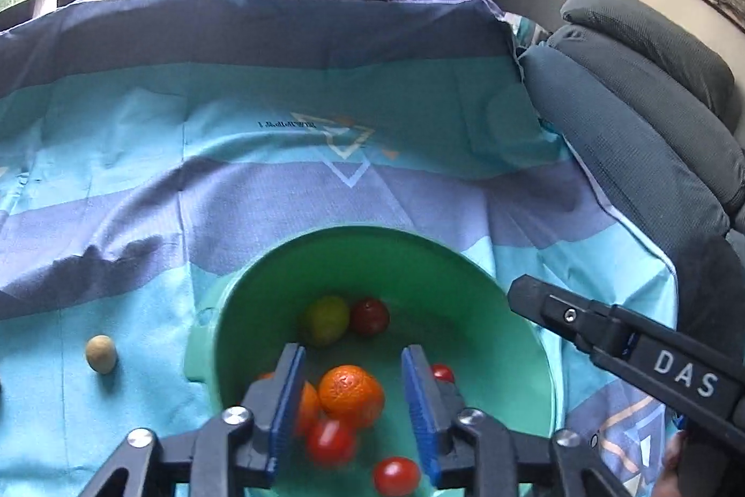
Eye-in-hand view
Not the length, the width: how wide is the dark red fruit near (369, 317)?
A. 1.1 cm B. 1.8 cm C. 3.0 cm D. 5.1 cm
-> C. 3.0 cm
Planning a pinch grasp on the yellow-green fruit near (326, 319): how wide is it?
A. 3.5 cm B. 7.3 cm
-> A. 3.5 cm
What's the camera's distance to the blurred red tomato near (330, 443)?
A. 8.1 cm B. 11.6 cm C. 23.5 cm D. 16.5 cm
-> D. 16.5 cm
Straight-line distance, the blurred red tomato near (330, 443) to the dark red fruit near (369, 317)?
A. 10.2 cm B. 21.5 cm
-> A. 10.2 cm
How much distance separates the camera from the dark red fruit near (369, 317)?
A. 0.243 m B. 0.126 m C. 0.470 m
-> A. 0.243 m
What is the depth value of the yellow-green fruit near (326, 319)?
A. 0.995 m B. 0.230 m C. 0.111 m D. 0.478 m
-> B. 0.230 m
